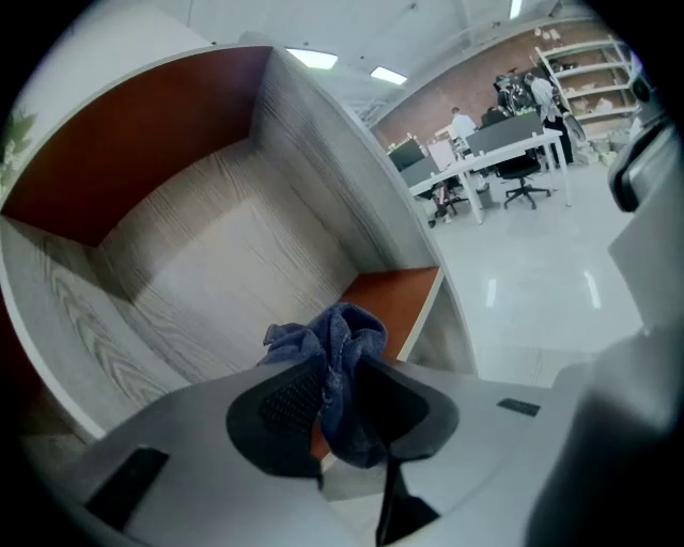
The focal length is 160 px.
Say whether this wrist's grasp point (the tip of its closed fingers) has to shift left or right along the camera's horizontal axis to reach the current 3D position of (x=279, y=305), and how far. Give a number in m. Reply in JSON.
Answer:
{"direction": "left", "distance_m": 0.085}

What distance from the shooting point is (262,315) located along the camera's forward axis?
178mm

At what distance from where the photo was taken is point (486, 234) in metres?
1.523

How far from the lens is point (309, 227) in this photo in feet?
0.707

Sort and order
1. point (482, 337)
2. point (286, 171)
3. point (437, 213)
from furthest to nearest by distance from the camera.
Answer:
1. point (437, 213)
2. point (482, 337)
3. point (286, 171)

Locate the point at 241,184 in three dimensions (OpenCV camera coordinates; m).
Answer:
(-0.126, -0.113, 0.167)

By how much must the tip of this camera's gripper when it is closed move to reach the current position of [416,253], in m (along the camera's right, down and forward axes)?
(0.069, -0.075, 0.047)

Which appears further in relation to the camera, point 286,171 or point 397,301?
point 286,171

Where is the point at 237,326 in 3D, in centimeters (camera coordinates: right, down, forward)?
(-11.9, 6.0, 16.1)

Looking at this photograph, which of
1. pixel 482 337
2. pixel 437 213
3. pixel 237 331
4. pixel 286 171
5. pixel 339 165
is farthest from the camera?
pixel 437 213

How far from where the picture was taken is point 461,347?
215 mm

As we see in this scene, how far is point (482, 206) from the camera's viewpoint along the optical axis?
5.928 feet

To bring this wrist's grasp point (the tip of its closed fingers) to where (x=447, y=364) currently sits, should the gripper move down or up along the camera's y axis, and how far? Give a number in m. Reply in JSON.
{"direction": "down", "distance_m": 0.140}

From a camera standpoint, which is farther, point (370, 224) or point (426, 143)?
point (426, 143)

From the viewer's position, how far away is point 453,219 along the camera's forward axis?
2131mm

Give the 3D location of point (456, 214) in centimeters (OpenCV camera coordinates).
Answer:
(182.6, -95.6, 216.3)

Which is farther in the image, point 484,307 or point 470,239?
point 470,239

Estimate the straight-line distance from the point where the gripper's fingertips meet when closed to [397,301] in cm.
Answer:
6.8

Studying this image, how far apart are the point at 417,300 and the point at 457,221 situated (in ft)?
8.672

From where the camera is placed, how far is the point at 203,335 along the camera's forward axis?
0.457 feet

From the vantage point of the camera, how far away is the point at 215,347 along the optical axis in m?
0.145

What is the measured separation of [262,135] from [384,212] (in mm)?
187

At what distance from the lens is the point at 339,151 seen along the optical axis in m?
0.124

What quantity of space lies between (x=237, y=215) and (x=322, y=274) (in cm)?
13.2

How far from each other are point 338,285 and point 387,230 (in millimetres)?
112

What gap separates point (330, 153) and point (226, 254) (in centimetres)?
15.4

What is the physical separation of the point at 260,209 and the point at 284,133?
9.5cm
